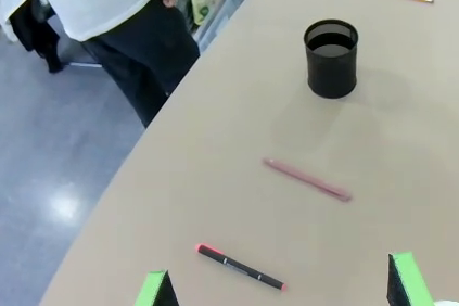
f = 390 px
Q: What's the range from the camera to the pen holder?
A. 27.9 centimeters
B. 60.7 centimeters
C. 286.7 centimeters
D. 131.9 centimeters
A: B
Q: What's the range from the camera to the black pen at (202,249)?
A. 103.6 centimeters
B. 53.0 centimeters
C. 202.7 centimeters
A: B
Q: From end to end, how long is the pen holder?
A. 97.1 centimeters
B. 24.8 centimeters
C. 49.1 centimeters
D. 12.6 centimeters
A: D
Q: Hey, how wide's the pen holder?
A. 7.1 centimeters
B. 10.9 centimeters
A: A
